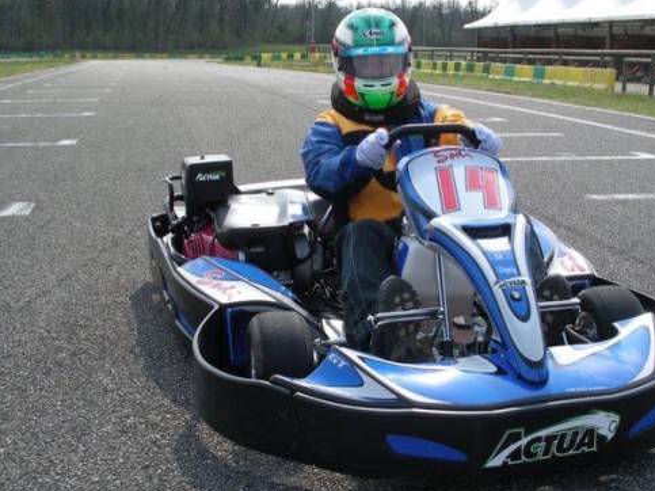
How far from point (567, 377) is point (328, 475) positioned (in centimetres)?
71

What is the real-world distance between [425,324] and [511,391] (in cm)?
56

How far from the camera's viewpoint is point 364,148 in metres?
3.51

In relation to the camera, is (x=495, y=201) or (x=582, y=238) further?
(x=582, y=238)

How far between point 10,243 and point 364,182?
2.80 m

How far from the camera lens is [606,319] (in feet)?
10.1

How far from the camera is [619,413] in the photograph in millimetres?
2517

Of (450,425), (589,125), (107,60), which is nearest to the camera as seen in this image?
(450,425)

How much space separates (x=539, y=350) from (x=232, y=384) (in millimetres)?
844

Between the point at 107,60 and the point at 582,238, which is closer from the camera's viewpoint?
the point at 582,238

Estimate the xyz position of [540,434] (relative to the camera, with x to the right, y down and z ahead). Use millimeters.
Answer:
(544, 483, 2448)

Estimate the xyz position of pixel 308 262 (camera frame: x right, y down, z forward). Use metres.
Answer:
(-0.08, 0.07, 4.06)

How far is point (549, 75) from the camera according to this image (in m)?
22.7

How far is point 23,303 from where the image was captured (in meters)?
4.47

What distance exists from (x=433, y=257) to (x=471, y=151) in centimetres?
41

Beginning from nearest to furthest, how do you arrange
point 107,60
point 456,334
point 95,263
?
point 456,334 → point 95,263 → point 107,60

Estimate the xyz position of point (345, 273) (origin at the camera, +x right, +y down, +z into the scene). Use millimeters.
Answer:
(63, 100, 3453)

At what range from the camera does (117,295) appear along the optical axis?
4586 mm

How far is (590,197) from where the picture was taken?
276 inches

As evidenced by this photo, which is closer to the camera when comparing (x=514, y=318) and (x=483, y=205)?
(x=514, y=318)

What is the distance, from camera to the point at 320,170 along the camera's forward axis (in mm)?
3782

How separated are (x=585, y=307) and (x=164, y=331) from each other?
177cm

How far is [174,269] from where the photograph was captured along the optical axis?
385 centimetres
